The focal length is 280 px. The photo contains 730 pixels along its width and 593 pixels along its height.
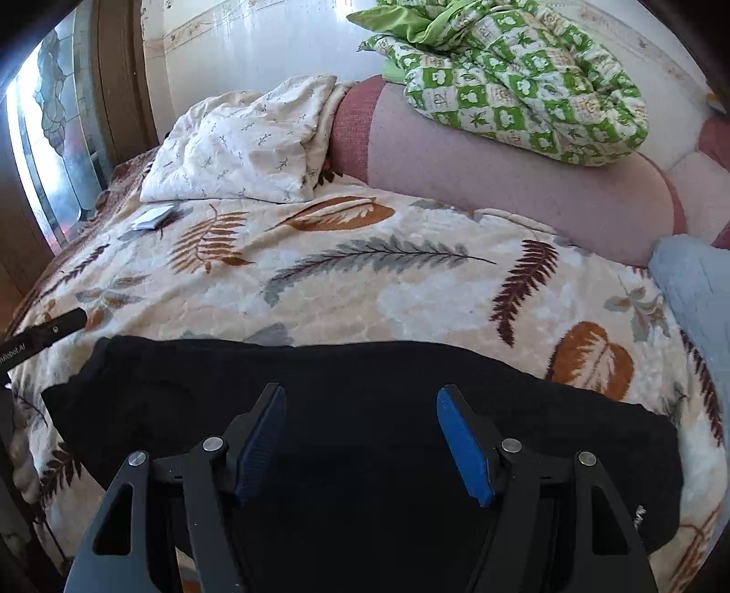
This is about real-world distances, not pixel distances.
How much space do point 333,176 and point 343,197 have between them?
0.240 ft

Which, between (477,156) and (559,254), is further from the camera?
(477,156)

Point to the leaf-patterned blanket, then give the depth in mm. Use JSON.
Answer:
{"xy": [365, 283], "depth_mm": 281}

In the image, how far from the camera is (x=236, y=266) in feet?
0.981

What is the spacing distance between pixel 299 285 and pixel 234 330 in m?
0.081

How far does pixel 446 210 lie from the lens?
406mm

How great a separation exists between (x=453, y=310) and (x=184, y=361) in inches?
9.81

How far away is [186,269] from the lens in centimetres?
29.5

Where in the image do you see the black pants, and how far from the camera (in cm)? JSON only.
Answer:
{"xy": [347, 402], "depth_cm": 17.1}

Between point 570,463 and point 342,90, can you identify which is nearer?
point 570,463

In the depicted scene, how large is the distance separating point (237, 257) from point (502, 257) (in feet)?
1.064

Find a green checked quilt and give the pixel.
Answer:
(525, 78)

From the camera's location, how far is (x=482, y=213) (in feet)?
1.347

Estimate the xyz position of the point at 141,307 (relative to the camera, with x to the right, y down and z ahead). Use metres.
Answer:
(-0.246, -0.007, 0.243)

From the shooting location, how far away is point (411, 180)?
429 mm

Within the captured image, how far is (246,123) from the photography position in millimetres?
368

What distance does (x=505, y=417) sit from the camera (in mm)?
158

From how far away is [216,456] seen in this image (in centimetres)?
6.5

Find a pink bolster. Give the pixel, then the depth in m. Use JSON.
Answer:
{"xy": [502, 178], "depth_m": 0.371}

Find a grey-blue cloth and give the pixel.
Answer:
(698, 292)

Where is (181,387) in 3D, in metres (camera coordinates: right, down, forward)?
(-0.146, 0.060, 0.190)

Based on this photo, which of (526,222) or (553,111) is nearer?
(553,111)
